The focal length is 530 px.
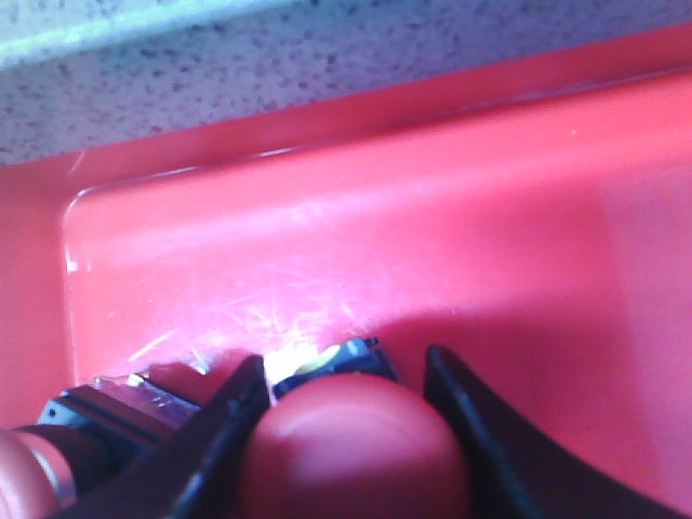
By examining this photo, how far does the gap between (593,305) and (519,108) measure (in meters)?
0.062

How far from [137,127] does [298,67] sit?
0.041m

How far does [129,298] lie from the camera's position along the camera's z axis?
17.5 centimetres

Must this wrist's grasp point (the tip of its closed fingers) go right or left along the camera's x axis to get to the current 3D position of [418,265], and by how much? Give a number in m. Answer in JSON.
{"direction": "right", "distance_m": 0.020}

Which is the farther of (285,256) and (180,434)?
(285,256)

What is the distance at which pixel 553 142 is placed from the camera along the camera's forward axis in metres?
0.162

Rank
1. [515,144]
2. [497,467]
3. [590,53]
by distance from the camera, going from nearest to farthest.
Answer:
[497,467] → [590,53] → [515,144]

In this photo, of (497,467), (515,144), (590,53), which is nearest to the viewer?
(497,467)

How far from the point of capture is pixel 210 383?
0.547ft

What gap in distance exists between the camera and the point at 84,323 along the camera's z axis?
0.576 feet

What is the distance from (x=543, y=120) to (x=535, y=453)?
11.6 cm

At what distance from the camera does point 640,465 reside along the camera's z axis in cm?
14.7

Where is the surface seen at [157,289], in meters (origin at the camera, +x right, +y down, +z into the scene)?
(-0.060, 0.014, 0.174)

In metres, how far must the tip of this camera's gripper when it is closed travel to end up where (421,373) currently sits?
0.047

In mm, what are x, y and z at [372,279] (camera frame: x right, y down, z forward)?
(9, 10, 164)

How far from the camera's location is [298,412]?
0.270 feet

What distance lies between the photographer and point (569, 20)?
10.2 cm

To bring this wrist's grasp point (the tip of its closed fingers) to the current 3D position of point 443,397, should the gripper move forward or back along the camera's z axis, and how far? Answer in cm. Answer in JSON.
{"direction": "back", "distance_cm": 2.0}

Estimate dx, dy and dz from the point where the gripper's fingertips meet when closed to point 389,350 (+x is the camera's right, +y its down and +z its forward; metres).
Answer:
(0.011, -0.001, 0.044)

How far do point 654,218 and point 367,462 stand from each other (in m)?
0.123

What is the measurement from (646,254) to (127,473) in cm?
14.5

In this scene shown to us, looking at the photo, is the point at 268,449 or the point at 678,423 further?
the point at 678,423

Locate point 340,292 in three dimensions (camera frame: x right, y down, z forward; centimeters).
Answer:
(-0.1, 1.4, 16.5)

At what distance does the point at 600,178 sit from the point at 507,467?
0.115 meters

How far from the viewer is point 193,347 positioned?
0.169 m

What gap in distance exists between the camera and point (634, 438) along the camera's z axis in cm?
14.9
